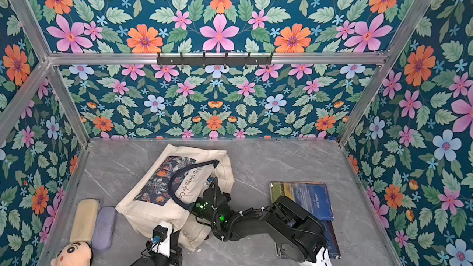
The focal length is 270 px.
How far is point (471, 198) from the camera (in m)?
0.686
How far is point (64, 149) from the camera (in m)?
1.116
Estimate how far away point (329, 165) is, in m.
1.140
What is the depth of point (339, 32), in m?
0.895
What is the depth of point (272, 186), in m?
1.025
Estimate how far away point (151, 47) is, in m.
0.934
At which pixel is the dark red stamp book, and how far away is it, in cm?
(282, 253), 59.9 cm
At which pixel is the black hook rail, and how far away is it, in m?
(226, 60), 0.924 m
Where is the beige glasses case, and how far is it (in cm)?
(82, 228), 91.0 cm
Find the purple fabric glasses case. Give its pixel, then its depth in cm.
(104, 229), 91.6 cm
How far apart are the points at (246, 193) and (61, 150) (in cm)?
76.0
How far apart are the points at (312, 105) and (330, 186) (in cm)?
34.3
